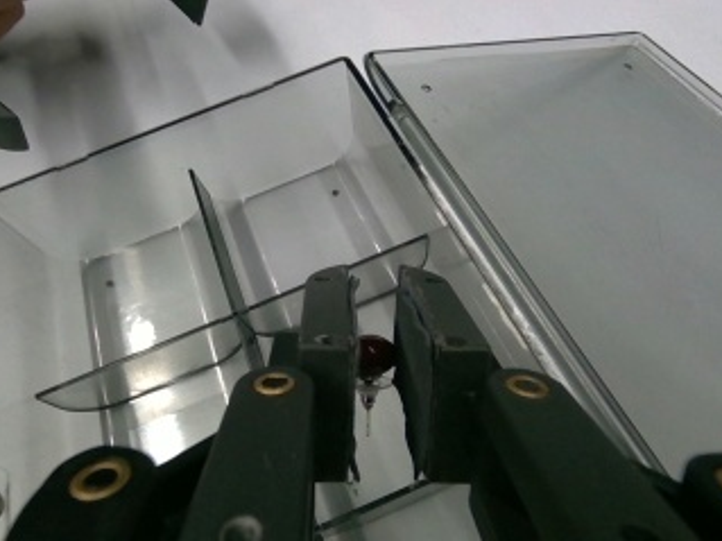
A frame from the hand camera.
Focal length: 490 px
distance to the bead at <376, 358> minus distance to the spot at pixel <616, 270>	-7.3 cm
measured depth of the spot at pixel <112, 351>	16.1 cm
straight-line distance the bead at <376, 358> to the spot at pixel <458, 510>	6.7 cm
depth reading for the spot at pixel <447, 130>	19.5 cm
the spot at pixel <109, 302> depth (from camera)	17.0 cm
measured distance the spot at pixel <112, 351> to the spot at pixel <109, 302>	2.0 cm
